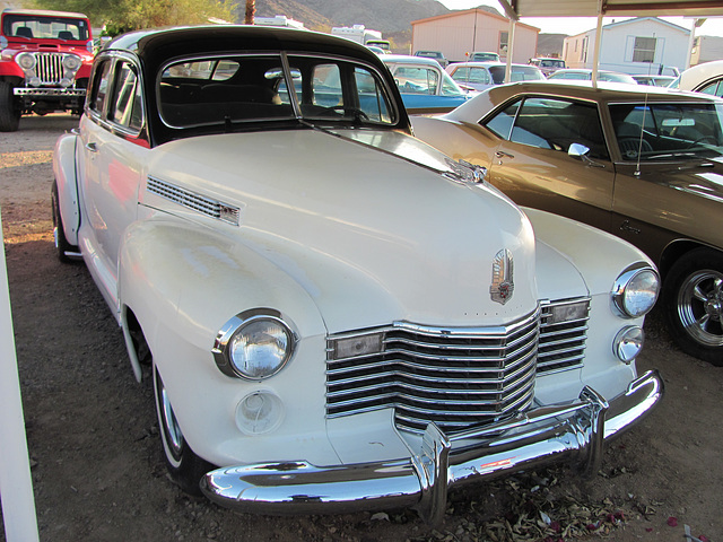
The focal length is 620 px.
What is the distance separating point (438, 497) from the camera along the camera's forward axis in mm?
1970

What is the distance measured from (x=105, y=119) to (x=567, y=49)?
1938 inches

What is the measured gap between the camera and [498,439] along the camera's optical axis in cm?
213

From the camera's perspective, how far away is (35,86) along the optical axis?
11.6m

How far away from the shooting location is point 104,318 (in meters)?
4.05

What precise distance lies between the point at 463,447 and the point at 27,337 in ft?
9.59

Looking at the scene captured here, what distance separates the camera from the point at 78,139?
4.54 meters

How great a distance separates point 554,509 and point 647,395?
0.60 metres

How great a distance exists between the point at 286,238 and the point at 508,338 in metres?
0.94

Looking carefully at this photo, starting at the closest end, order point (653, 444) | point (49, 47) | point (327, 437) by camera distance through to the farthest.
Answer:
point (327, 437) → point (653, 444) → point (49, 47)

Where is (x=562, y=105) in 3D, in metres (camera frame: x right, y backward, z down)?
(1.62, -5.04, -1.34)

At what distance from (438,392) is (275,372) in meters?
0.60

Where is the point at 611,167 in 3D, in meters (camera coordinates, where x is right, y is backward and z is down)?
(1.77, -4.40, -0.73)

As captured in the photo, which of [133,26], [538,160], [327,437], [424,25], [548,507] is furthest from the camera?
[424,25]

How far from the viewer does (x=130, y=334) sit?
267cm

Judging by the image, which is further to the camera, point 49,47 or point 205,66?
point 49,47

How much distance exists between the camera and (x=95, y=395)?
319cm

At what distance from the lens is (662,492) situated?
2.68m

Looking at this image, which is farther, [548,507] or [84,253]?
[84,253]

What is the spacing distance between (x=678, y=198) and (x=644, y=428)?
157 centimetres

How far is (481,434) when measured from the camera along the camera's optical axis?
213 centimetres

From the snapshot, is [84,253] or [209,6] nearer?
[84,253]

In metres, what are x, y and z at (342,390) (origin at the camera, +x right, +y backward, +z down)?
(-0.07, -2.18, 0.42)
